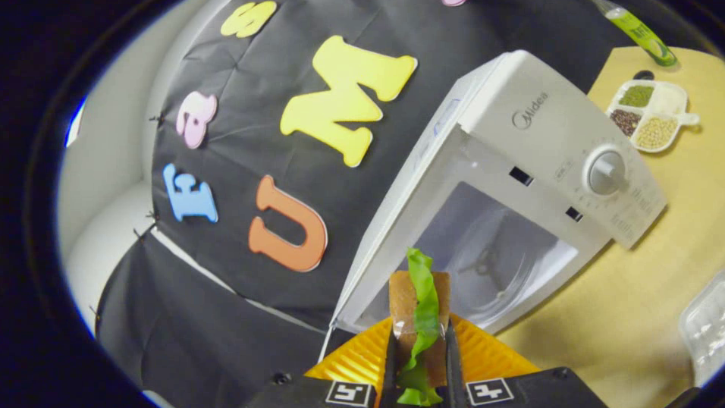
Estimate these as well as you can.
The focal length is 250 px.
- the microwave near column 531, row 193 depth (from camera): 0.161 m
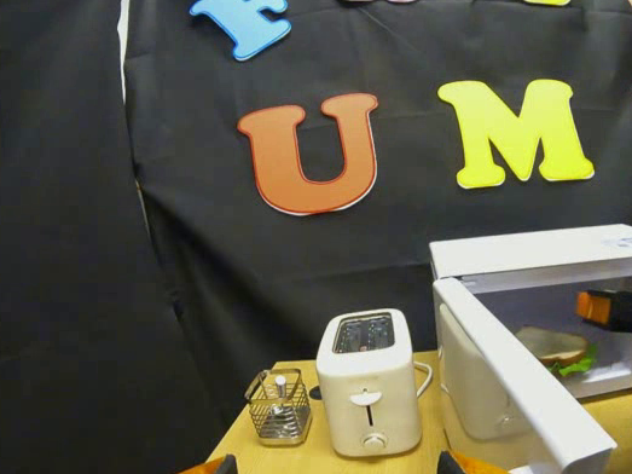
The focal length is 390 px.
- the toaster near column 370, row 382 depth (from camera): 0.410 m
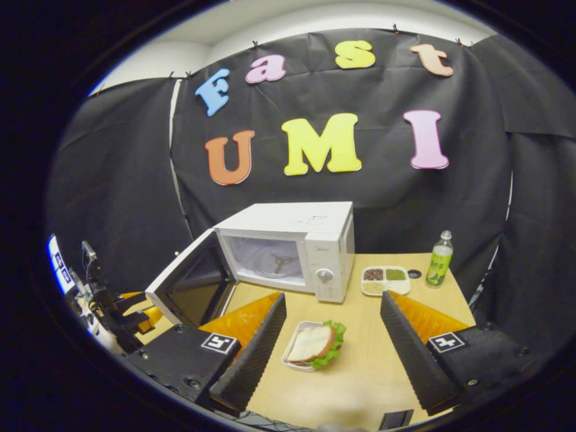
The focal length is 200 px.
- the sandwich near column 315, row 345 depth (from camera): 0.269 m
